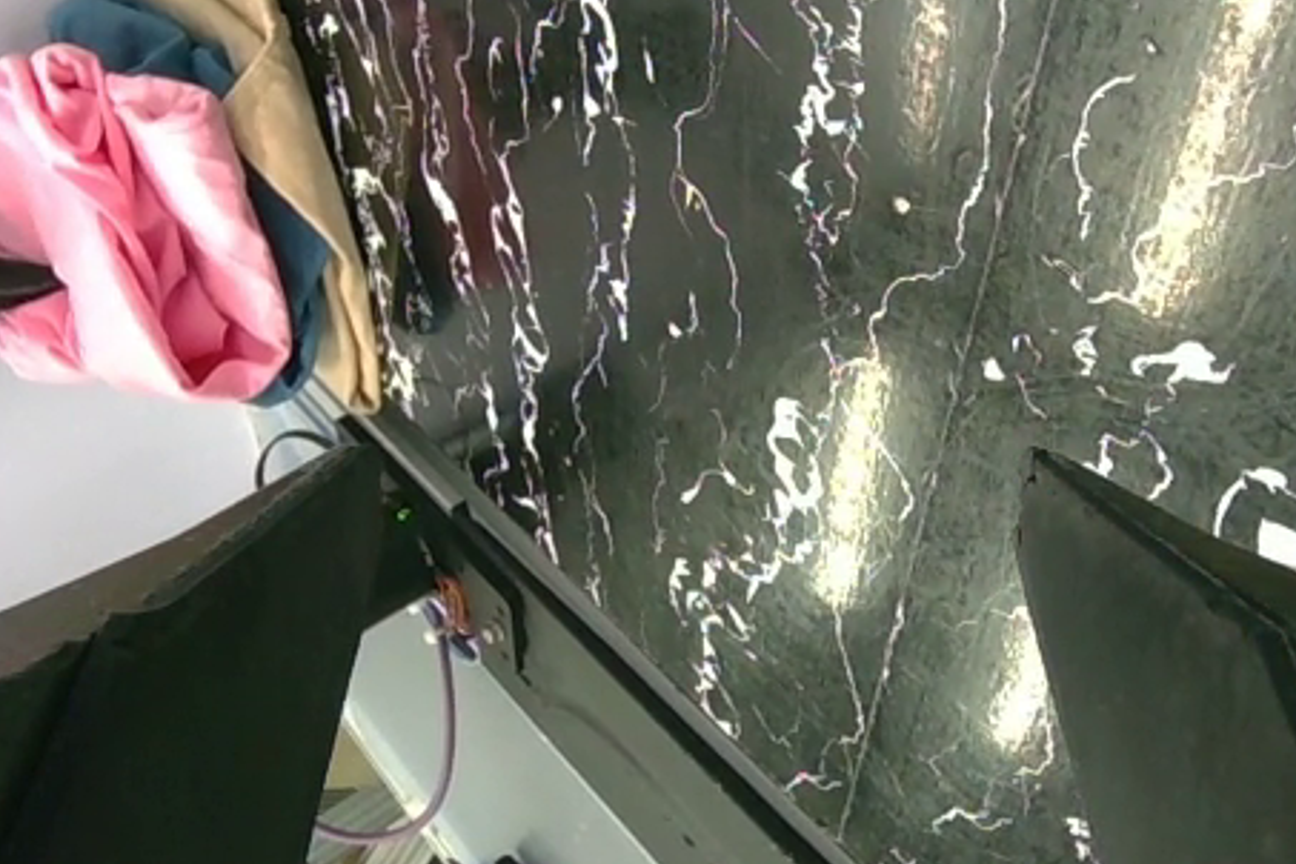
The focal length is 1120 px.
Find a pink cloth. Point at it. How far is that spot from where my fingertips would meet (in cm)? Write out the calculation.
Where the fingertips would meet: pixel (690, 470), depth ≈ 14.9 cm
Pink cloth: pixel (98, 175), depth ≈ 53.4 cm
Forward = object depth - fingertip depth = 53.4 - 14.9 = 38.5 cm
Right of the fingertips ≈ -28.9 cm
Down from the fingertips ≈ -9.1 cm
Total distance = √(forward² + right² + down²) = √(38.5² + (-28.9)² + (-9.1)²) = 49.0 cm
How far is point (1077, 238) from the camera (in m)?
0.256
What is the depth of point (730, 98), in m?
0.327
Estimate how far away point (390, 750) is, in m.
1.034
